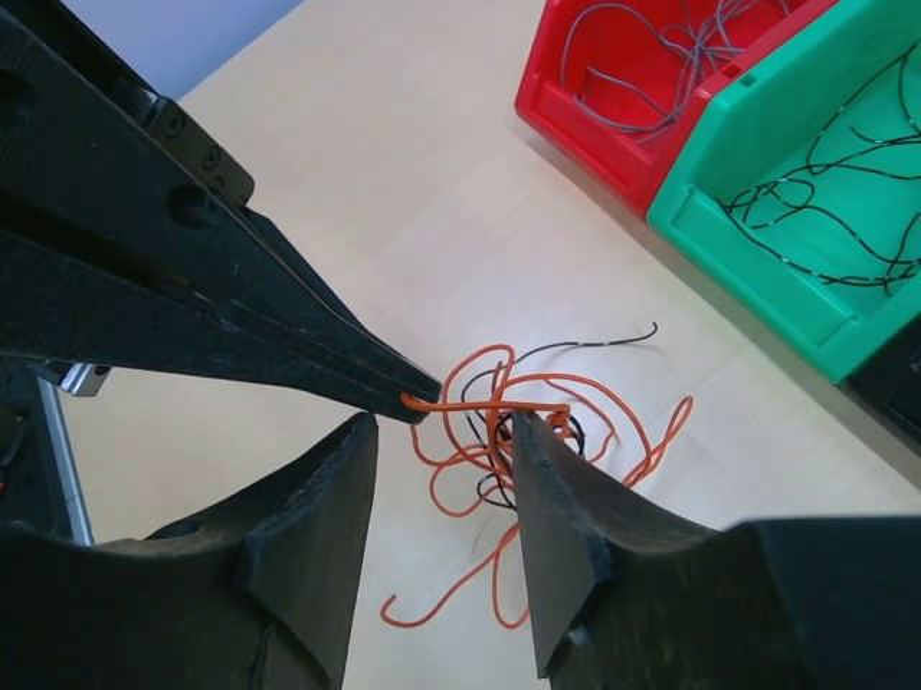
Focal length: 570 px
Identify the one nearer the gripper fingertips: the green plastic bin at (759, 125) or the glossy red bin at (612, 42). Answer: the green plastic bin
